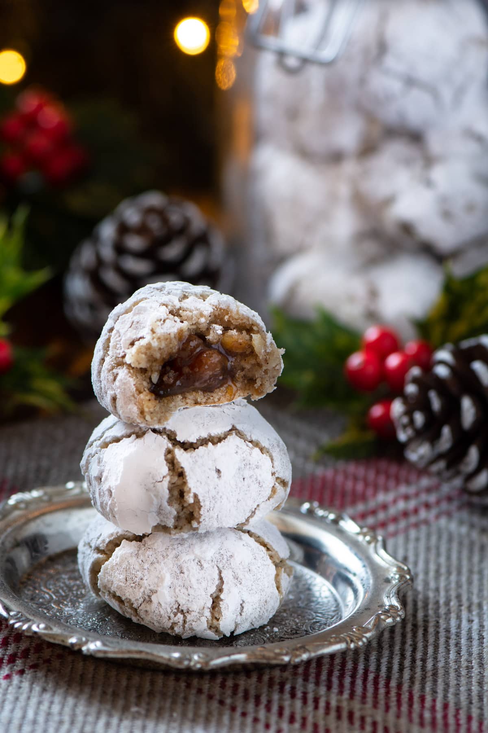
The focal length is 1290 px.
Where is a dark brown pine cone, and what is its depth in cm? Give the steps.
Location: (140, 257)
Edges: (64, 294), (209, 225)
Apparent span = √((209 - 64)² + (294 - 225)²) = 161 px
Actual span ≈ 5.6 cm
Distance from the camera = focal length × actual span / apparent span = 1290 × 5.6 / 161 = 44.9 cm
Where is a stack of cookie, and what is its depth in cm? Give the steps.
Location: (186, 467)
Edges: (178, 282), (192, 634)
Apparent span = √((192 - 178)² + (634 - 282)²) = 352 px
Actual span ≈ 7.1 cm
Distance from the camera = focal length × actual span / apparent span = 1290 × 7.1 / 352 = 26.0 cm
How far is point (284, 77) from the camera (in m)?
0.44
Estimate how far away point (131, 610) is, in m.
0.26
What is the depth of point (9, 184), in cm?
48.8
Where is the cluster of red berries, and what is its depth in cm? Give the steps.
Location: (384, 369)
Edges: (372, 429), (391, 330)
Apparent span = √((391 - 372)² + (429 - 330)²) = 101 px
Actual span ≈ 2.9 cm
Distance from the camera = focal length × actual span / apparent span = 1290 × 2.9 / 101 = 37.0 cm
